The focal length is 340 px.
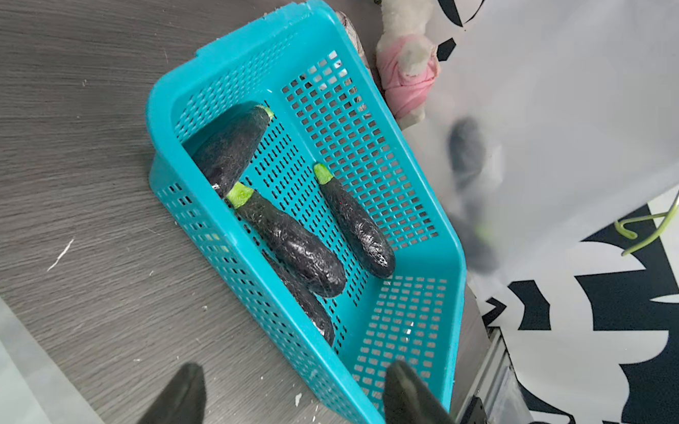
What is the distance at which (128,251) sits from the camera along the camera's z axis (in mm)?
237

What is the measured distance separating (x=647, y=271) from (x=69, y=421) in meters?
0.797

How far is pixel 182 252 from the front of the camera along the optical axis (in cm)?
27.1

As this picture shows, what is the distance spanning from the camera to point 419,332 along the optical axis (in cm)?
39.1

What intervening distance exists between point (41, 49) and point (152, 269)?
17.2 cm

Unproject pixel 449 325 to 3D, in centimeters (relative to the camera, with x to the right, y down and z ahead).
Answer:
(11.0, 10.9, 38.6)

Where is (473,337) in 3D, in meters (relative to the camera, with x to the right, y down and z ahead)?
(0.237, 0.213, 0.691)

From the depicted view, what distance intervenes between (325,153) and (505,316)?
0.580 m

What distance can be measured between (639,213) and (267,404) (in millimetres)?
649

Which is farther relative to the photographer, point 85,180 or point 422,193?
point 422,193

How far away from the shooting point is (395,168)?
415 mm

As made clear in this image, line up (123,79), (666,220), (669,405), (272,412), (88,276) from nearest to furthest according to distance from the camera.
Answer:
(88,276) → (123,79) → (272,412) → (666,220) → (669,405)

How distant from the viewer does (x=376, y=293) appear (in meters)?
0.453

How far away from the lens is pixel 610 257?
2.192ft

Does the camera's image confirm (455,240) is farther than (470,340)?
No

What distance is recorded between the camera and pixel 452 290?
0.422 metres

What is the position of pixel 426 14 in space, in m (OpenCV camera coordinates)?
(0.154, -0.340, 0.636)

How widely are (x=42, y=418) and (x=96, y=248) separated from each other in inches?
3.76

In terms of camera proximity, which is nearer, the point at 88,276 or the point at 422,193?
the point at 88,276

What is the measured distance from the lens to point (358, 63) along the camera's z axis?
36.1cm

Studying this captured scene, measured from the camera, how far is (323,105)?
38.8 cm

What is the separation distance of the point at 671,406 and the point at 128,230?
0.871 metres

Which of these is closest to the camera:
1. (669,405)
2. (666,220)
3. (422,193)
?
(422,193)
